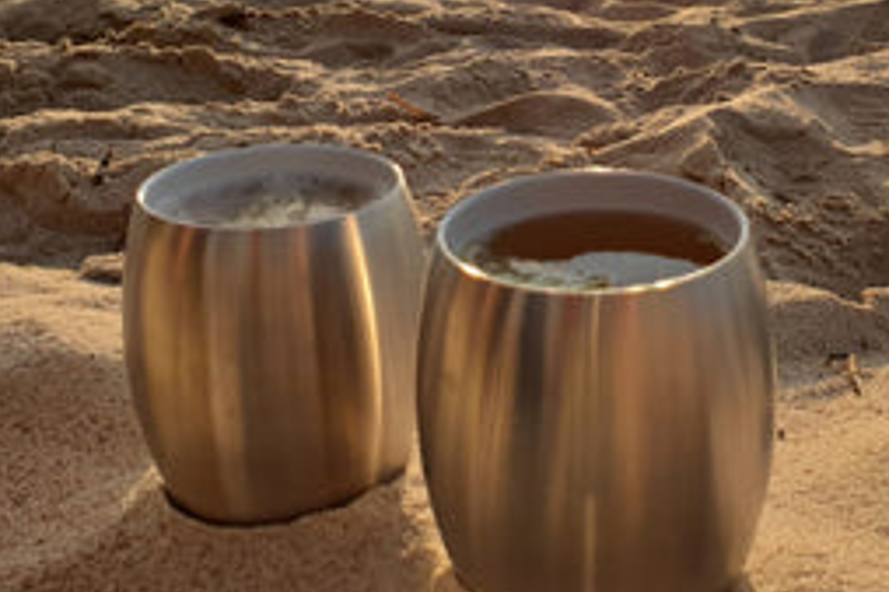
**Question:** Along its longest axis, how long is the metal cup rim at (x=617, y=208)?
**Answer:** 3.1 inches

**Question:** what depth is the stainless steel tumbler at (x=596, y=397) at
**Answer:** 13.7 inches

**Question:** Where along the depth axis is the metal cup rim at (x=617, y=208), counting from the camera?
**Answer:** 16.3 inches

